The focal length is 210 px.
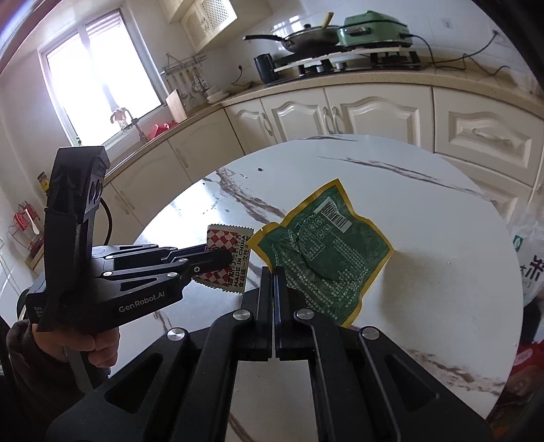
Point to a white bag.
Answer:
(528,258)

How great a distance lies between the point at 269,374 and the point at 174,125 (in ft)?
4.972

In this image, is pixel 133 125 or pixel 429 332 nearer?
pixel 429 332

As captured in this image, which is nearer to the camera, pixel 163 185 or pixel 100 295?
pixel 100 295

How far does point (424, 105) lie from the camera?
1.367 ft

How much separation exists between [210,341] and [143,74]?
6.729ft

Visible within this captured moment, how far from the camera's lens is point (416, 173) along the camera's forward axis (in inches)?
8.60

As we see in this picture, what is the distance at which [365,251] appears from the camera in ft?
0.450

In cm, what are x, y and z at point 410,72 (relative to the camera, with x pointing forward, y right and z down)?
(38.5, 40.5, -42.0)

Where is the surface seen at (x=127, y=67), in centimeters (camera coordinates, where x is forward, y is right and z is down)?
(112.7, -122.0, -129.9)

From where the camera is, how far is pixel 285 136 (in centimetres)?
100.7

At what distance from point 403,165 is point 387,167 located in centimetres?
2.4

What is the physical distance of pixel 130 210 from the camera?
1.039 m

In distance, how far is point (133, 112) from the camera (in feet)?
4.369

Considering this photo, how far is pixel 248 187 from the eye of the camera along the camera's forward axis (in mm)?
333

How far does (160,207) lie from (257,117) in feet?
2.552

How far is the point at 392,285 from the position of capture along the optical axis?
0.457 ft

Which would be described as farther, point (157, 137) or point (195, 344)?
point (157, 137)
